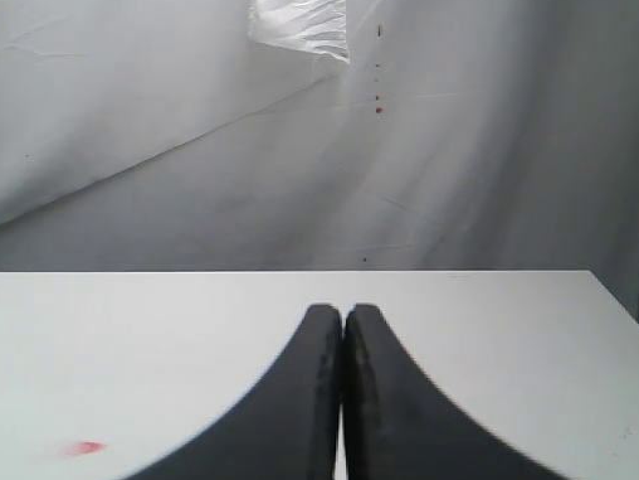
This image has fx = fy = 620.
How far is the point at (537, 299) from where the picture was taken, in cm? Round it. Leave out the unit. 64
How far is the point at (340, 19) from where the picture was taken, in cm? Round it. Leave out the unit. 83
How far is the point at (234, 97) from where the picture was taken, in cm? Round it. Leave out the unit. 92
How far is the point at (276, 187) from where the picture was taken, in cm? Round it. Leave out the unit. 98
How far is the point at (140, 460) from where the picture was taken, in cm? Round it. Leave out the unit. 44
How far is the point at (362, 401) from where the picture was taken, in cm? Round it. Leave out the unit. 9
